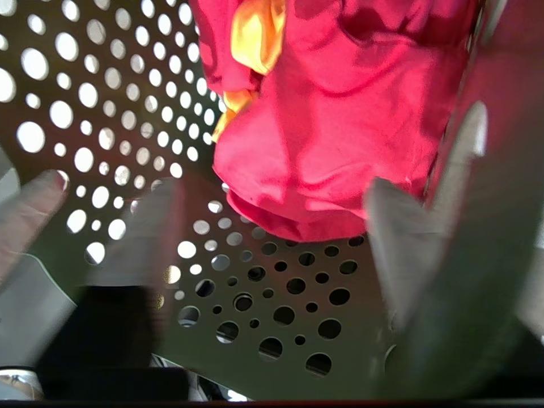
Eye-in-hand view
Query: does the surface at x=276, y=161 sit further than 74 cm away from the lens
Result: nope
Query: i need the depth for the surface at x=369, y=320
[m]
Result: Its depth is about 0.303 m.
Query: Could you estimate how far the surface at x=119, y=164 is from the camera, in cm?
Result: I'd estimate 29.2 cm.
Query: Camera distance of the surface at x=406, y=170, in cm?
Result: The depth is 26.2 cm.
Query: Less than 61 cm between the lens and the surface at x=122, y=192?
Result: yep
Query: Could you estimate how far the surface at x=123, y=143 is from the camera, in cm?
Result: About 30.2 cm from the camera.
